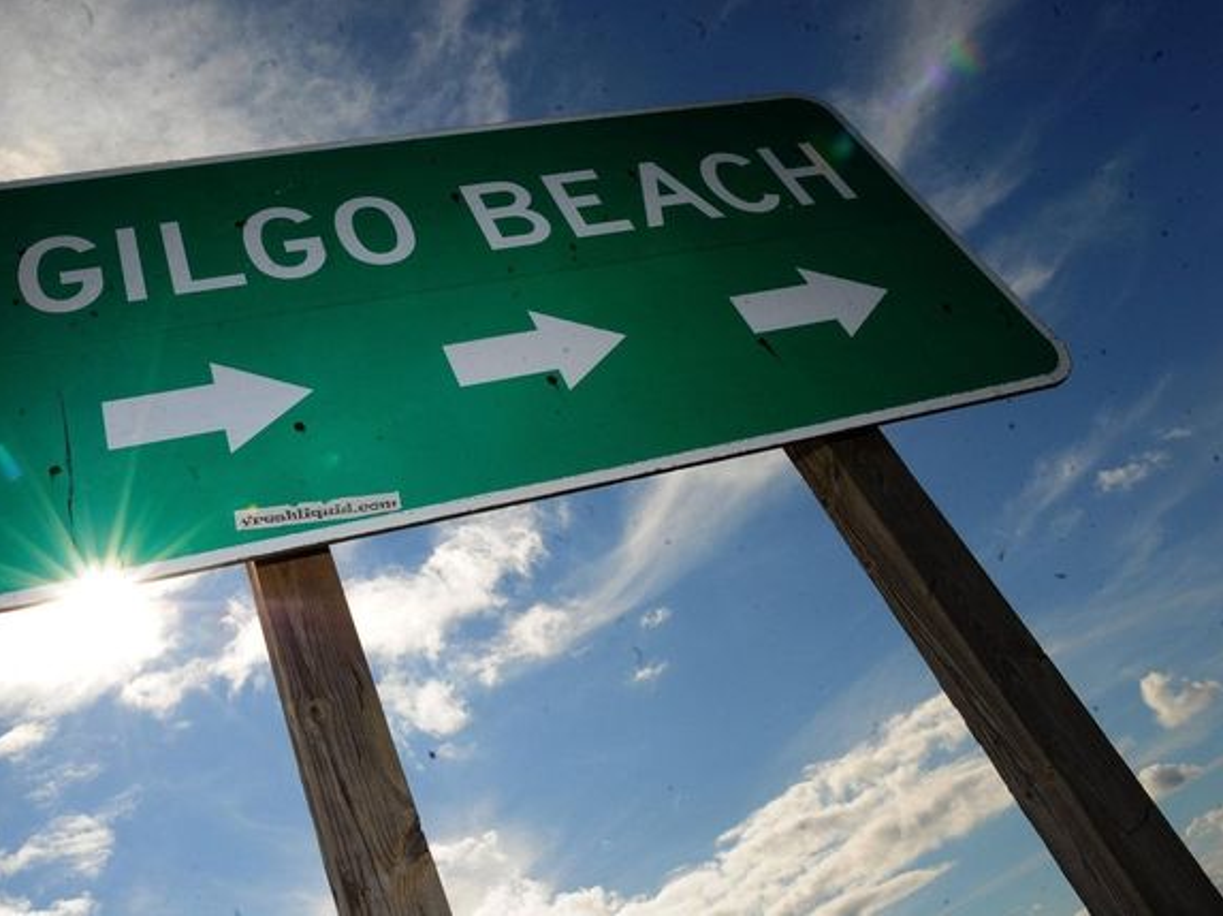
The camera sees the white arrow seen at (201, 411) at a depth of 1.5 metres.
From the look of it, pixel (344, 707) is 1.4 metres from the camera.
Relative to the camera, pixel (967, 361) sits at a depth of 1.8 metres.
Going straight from the white arrow seen at (201, 411) to pixel (1029, 720) covers 1.3 metres.
The distance separating pixel (967, 361) and pixel (255, 455) is roughly 1.3 metres.
Pixel (1029, 720) is at a depth of 1.5 metres.
The distance from the camera to pixel (255, 455) is 1.4 metres.
